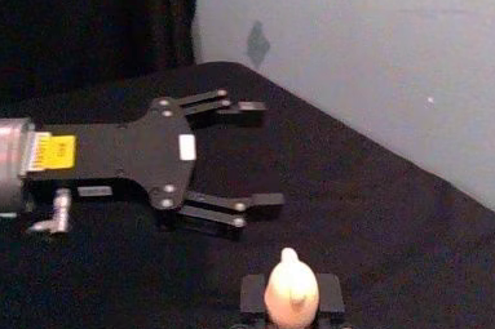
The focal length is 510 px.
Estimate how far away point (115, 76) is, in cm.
94.5
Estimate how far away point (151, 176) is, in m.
0.295
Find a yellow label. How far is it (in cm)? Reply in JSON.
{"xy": [51, 152], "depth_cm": 29.7}
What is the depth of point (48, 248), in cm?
43.5
